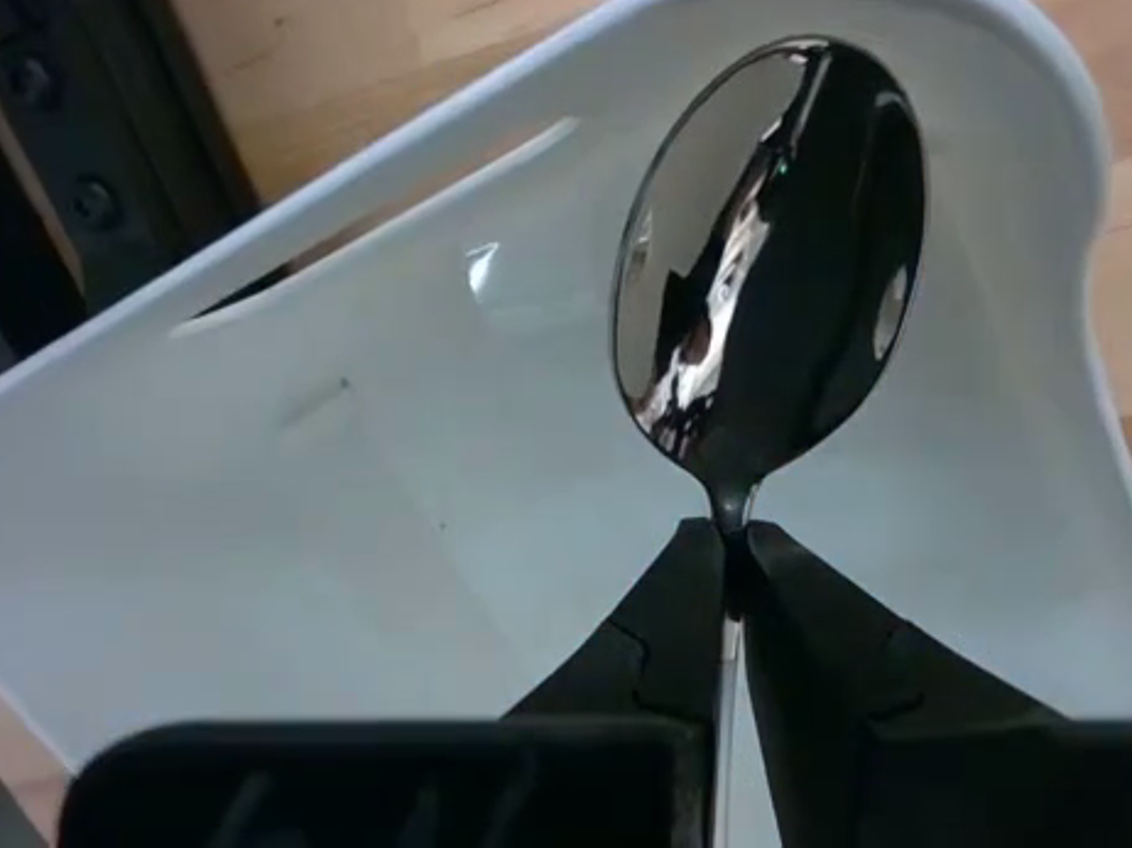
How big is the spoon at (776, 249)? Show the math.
Real span: about 5.2 cm
Edge pixels: (672, 458), (871, 59)
Span in pixels = sqrt((871 - 672)^2 + (458 - 59)^2) = 446 px
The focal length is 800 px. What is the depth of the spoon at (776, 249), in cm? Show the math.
Distance = focal length * real span / span in pixels = 800 * 5.2 / 446 = 9.3 cm
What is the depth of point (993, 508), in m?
0.153
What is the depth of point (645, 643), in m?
0.069
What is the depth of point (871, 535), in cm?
16.1
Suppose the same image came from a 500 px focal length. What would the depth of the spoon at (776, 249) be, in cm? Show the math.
Distance = focal length * real span / span in pixels = 500 * 5.2 / 446 = 5.8 cm
